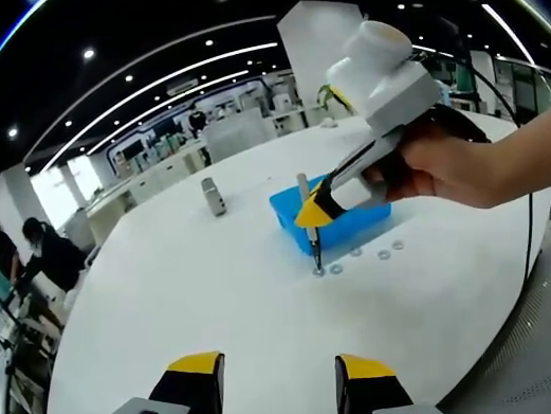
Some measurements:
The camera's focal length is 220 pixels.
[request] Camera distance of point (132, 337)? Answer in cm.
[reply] 25.6 centimeters.
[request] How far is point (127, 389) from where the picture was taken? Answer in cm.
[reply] 17.2 centimeters.
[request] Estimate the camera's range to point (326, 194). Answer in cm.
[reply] 18.7 centimeters.
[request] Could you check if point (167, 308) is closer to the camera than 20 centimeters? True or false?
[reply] False.
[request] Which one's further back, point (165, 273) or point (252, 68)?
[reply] Point (252, 68).
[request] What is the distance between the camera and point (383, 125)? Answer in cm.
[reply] 13.5 centimeters.
